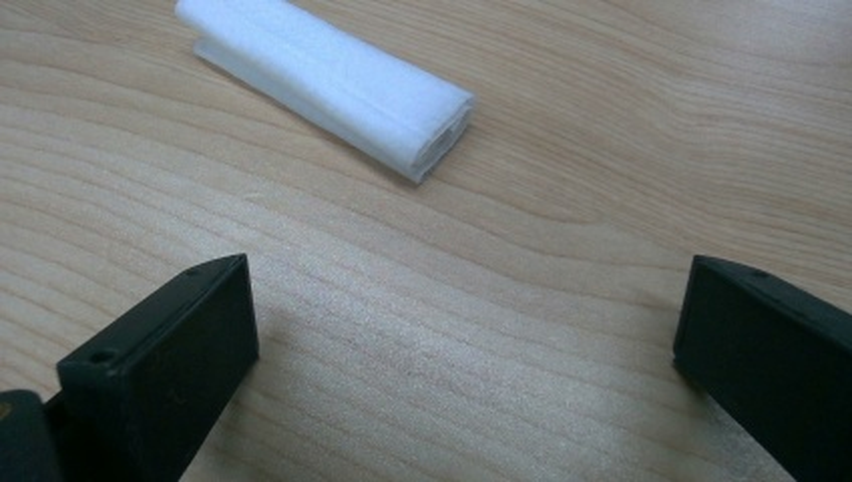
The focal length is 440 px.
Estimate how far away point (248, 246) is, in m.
0.108
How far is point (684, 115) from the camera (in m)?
0.123
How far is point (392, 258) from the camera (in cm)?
10.6
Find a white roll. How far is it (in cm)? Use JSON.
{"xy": [376, 101], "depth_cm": 10.9}
